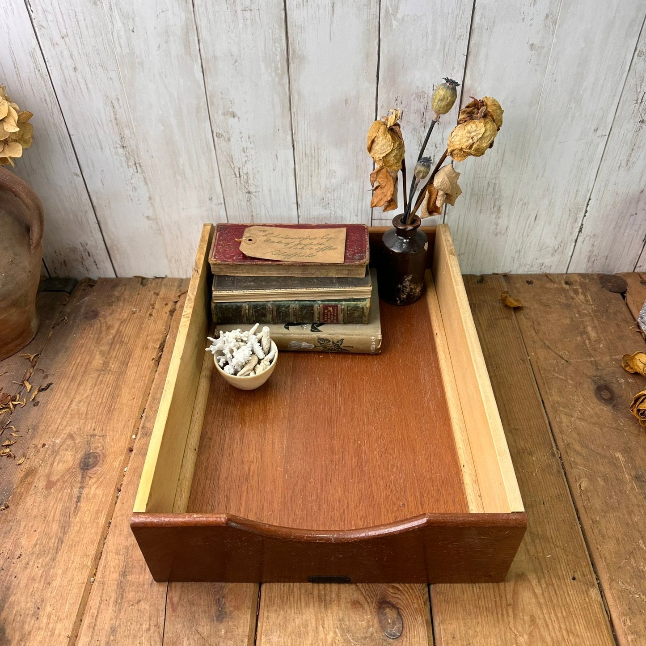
Find the depth of the olive green book at x=327, y=332. Use centimeters.
94.7 centimeters

is the paper tag at x=294, y=244 further away than 200 centimeters from cam
no

What's the z-distance of point x=267, y=183 from the camera in centimeters?
99.8 centimeters

How far is the brown stoneware bottle at x=402, y=262 from where the picture was taken in centimeters?
96.6 centimeters

Which one is less deep in the scene, point x=74, y=437 or point x=111, y=275?
point x=74, y=437

From where this photo was taken, how far away is the red cloth book at x=260, y=266 in centimeters?
93.6 centimeters

From the camera, how far is point x=622, y=46 in centimeters?
89.2 centimeters

